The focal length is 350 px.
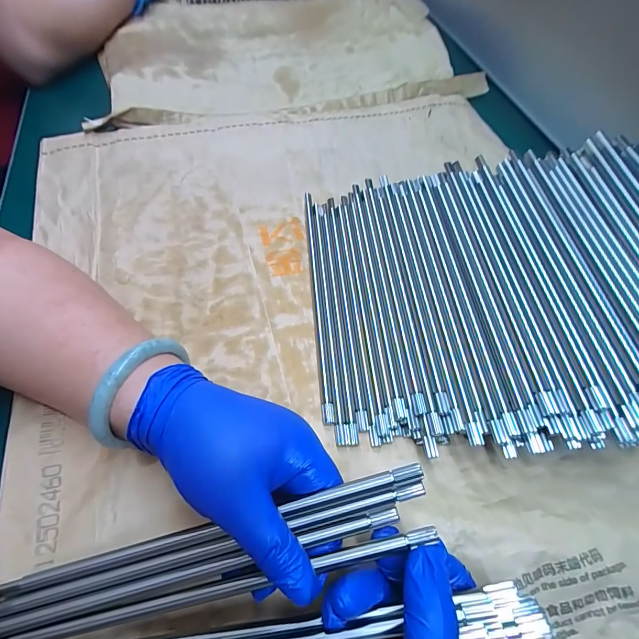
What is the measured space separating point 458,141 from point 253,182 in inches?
10.31

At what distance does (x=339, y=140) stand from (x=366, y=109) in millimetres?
81

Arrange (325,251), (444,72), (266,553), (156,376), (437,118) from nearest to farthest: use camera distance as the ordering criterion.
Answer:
(266,553)
(156,376)
(325,251)
(437,118)
(444,72)

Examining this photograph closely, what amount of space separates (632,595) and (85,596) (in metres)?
0.29

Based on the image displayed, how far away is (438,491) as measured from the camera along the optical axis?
0.755ft

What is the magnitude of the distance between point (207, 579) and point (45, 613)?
8.8cm

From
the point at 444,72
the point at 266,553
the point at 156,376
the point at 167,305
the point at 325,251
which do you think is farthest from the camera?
the point at 444,72

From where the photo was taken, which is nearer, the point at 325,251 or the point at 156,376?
the point at 156,376

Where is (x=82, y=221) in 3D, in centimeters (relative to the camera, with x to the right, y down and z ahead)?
(-21.9, -9.0, 32.8)

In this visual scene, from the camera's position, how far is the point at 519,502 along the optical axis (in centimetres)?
22.3

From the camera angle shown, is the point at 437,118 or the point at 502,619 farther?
the point at 437,118

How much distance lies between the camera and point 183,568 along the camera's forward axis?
0.18m

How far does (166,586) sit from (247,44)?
669 millimetres

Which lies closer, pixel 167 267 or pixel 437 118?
pixel 167 267

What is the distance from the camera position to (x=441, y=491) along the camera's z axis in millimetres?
231

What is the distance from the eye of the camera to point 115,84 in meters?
0.42

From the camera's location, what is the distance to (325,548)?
17.2 centimetres

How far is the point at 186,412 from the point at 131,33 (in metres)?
0.63

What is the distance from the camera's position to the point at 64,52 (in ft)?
1.50

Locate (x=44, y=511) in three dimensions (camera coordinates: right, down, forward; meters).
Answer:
(-0.167, 0.117, 0.215)

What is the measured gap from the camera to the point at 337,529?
0.564ft

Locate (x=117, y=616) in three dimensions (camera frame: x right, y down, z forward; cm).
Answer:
(-10.0, 14.7, 17.5)

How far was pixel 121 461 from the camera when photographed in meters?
0.23
